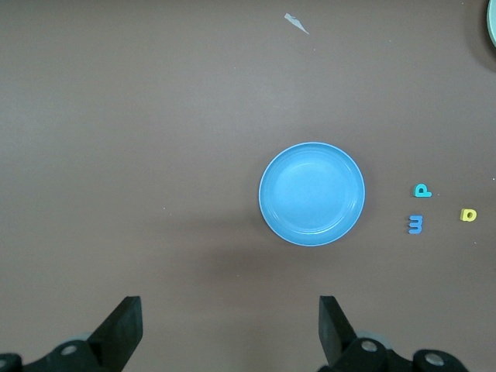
In image space from the wrist cam, does the gripper go up or down toward the blue plate at (312, 186)? up
How far forward must the end effector still travel before its fingertips come level with the blue plate at (312, 186) (mm)? Number only. 413
What is the lateral distance, with direction, from the gripper tips to the blue plate at (312, 186) (mm)? Number only. Positive means right. +128
